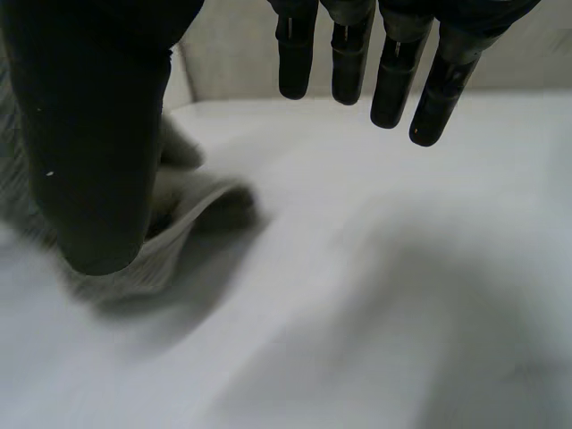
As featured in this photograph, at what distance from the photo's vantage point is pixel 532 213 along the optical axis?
23.2cm

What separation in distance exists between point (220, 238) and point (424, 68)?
49.8cm

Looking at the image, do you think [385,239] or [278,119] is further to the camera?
[278,119]

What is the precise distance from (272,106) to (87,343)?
0.582 m

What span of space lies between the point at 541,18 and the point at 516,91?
0.317 feet

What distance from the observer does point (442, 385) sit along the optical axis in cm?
13.8

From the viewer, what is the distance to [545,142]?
1.098 ft

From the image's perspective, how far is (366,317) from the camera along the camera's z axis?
17.5 cm

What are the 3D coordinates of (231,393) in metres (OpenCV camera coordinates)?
(-0.022, 0.078, 0.150)

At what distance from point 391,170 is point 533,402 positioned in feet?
0.748

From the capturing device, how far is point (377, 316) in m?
0.175

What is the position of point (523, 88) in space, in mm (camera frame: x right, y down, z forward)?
(357, -184, 518)

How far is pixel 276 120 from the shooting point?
582mm

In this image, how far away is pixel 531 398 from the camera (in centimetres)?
12.9

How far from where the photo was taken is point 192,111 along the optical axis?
2.620ft

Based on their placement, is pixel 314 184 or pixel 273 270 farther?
pixel 314 184

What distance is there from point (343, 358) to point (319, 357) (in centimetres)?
1.1

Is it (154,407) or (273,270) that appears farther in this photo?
(273,270)

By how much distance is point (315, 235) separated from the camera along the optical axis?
9.85 inches

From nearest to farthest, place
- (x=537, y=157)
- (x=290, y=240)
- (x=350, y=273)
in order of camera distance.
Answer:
1. (x=350, y=273)
2. (x=290, y=240)
3. (x=537, y=157)

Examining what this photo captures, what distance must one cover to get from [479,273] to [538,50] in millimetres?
469

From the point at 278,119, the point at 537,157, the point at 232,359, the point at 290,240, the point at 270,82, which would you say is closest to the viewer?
the point at 232,359

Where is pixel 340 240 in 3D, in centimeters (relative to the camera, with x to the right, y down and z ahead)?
(3.9, 2.0, 23.9)
